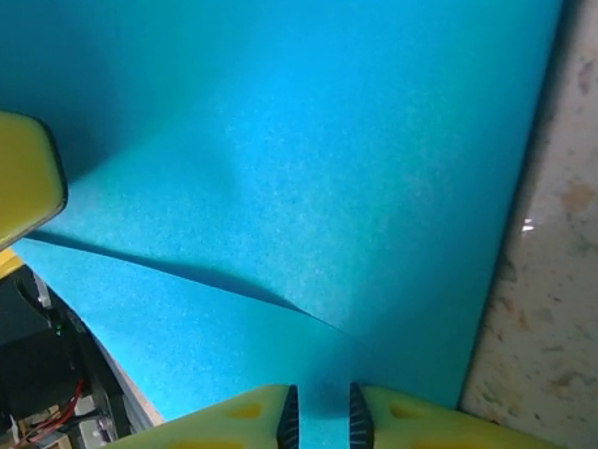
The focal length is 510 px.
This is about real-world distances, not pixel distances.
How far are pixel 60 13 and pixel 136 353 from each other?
0.263ft

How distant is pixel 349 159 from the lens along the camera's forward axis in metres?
0.076

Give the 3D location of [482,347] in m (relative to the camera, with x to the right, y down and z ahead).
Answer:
(0.026, 0.018, 0.072)

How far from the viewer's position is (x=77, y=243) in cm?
12.0

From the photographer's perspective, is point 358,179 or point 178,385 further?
point 178,385

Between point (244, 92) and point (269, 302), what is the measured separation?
0.130 ft

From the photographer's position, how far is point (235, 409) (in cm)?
8.0

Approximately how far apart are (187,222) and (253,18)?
4.4cm

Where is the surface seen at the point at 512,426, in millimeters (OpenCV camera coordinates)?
(30, 29, 71)

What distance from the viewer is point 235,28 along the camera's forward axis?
0.268 ft

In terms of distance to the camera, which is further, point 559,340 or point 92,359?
point 92,359

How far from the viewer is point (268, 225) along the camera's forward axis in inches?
3.63

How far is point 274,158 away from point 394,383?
4.3cm

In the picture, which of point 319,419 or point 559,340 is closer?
point 559,340

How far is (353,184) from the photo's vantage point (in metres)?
0.077

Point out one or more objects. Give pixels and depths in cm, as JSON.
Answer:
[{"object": "paper", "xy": [291, 97], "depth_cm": 7.9}]

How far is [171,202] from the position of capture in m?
0.105

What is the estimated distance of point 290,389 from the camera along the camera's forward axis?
88 millimetres
